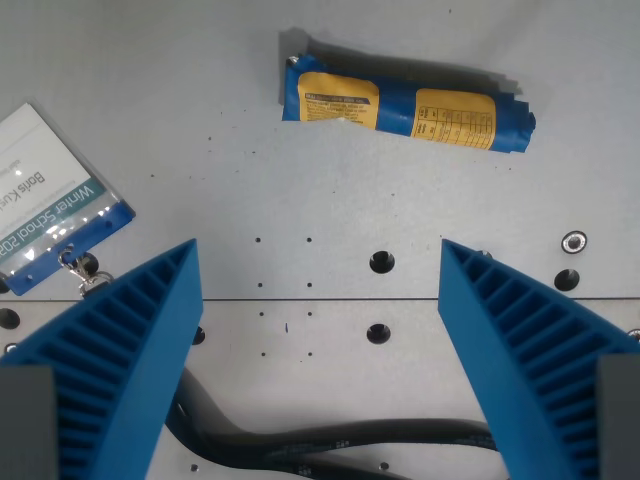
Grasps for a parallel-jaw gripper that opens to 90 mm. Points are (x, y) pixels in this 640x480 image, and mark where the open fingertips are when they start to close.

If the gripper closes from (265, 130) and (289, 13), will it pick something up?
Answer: No

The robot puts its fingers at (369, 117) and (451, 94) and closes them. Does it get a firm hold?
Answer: No

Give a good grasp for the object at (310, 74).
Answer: [[401, 146], [419, 62]]

